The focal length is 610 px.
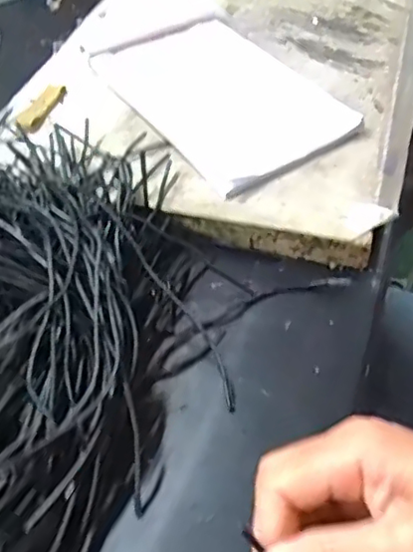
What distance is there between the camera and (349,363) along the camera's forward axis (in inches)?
13.96

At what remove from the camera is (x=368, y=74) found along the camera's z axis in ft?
1.68

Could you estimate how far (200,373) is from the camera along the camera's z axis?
0.35 metres

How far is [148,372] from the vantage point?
35.4 centimetres

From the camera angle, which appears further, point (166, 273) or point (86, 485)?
point (166, 273)

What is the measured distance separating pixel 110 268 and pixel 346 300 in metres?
0.15

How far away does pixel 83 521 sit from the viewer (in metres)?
0.30

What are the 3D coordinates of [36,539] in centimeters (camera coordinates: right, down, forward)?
(-7.5, 11.7, 28.8)

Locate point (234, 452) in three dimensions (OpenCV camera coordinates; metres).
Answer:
(0.015, 0.089, 0.315)

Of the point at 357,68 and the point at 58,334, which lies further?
the point at 357,68

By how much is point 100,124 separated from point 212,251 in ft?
0.49

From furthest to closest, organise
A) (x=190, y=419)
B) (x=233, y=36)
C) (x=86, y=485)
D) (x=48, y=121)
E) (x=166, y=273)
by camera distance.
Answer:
1. (x=233, y=36)
2. (x=48, y=121)
3. (x=166, y=273)
4. (x=190, y=419)
5. (x=86, y=485)

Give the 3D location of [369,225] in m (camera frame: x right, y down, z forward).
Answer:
(0.107, -0.033, 0.396)

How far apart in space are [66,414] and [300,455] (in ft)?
0.41

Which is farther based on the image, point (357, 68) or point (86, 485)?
point (357, 68)

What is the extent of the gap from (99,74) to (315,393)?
32.4cm

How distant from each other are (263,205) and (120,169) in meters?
0.10

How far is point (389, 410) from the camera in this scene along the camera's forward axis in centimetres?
45.2

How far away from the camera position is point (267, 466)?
9.74 inches

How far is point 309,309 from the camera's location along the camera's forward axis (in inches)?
14.88

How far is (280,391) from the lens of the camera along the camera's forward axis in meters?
0.34

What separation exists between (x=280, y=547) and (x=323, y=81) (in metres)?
0.39

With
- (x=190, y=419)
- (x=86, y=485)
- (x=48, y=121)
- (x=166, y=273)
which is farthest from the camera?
(x=48, y=121)
